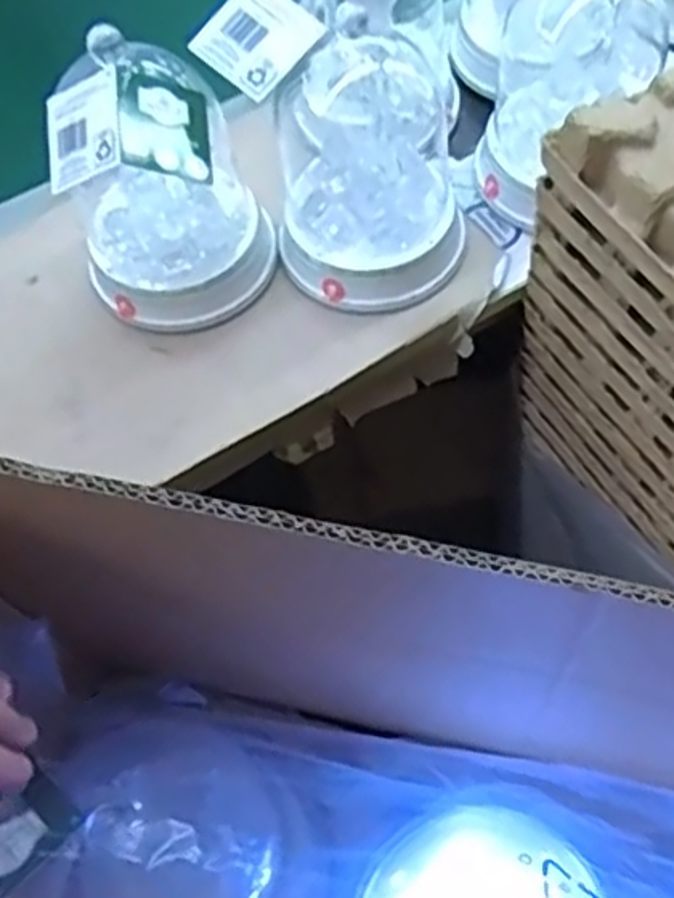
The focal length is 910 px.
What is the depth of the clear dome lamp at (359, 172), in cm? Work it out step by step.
Endpoints: (367, 33), (375, 312)
Physical span ≈ 21.8 cm
Span in pixels = sqrt((375 - 367)^2 + (312 - 33)^2) = 279 px
Depth = focal length * physical span / span in pixels = 910 * 21.8 / 279 = 71.1 cm
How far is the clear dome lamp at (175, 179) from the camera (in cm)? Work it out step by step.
Endpoints: (91, 27), (223, 322)
Physical span ≈ 24.4 cm
Span in pixels = sqrt((223 - 91)^2 + (322 - 27)^2) = 323 px
Depth = focal length * physical span / span in pixels = 910 * 24.4 / 323 = 68.7 cm
